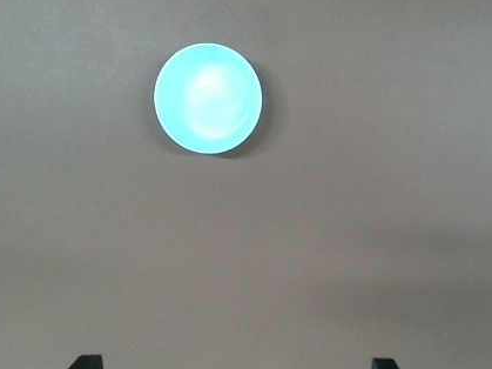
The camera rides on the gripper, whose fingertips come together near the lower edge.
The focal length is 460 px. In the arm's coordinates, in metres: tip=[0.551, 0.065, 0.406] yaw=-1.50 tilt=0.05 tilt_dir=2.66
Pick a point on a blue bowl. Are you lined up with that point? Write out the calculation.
Blue bowl: pixel (208, 99)
Going straight down, the gripper lands at: (268, 199)
Error right in the image ~ -0.070 m
Error up in the image ~ 0.120 m
Image right, in the arm's axes = (cos(yaw), sin(yaw)) = (cos(-1.50), sin(-1.50)) = (0.071, -0.997)
Image up, in the arm's axes = (-sin(yaw), cos(yaw)) = (0.997, 0.071)
Move = error right * image right + error up * image up = -0.070 * (0.071, -0.997) + 0.120 * (0.997, 0.071) = (0.115, 0.078) m
New position = tip + move = (0.551, 0.065) + (0.115, 0.078) = (0.666, 0.143) m
Length of the move = sqrt(0.115**2 + 0.078**2) = 0.139 m
Lined up (within 0.02 m)? 0.139 >= 0.02, so no
